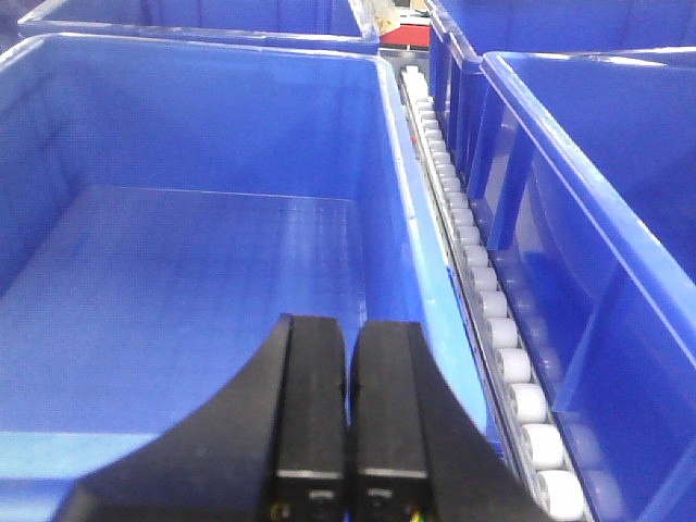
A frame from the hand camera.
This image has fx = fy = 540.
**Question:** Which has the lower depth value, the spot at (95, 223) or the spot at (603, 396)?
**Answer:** The spot at (603, 396).

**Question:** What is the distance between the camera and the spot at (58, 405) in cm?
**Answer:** 35.8 centimeters.

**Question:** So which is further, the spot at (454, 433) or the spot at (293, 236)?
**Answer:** The spot at (293, 236).

